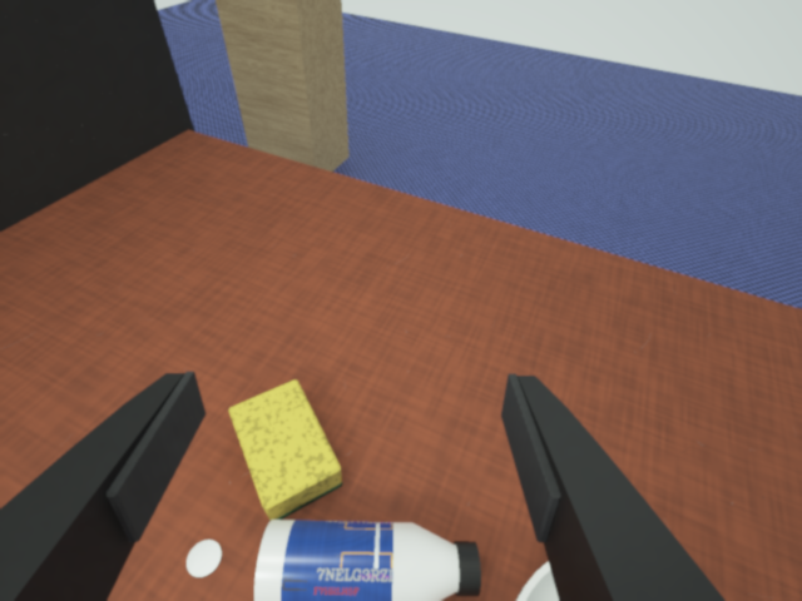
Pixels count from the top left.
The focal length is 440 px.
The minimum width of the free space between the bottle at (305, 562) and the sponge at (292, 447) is 0.3 inches.
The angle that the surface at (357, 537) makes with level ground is 25°.
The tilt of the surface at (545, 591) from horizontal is 63°.
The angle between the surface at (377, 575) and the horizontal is 23°.
